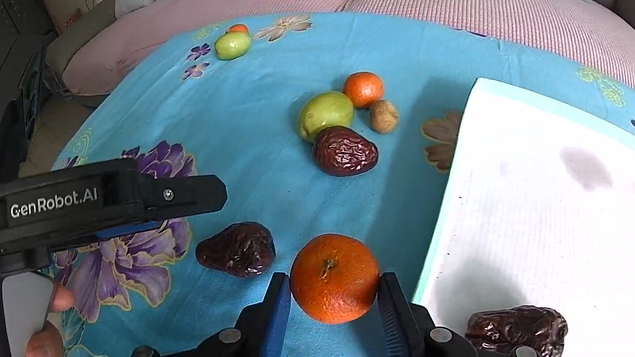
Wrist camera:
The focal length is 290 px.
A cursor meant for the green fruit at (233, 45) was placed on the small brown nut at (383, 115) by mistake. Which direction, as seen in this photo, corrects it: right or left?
left
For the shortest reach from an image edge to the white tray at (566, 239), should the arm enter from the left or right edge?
right
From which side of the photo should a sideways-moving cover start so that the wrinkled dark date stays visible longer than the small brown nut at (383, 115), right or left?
right
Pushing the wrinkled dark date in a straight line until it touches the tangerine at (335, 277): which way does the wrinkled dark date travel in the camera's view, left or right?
right
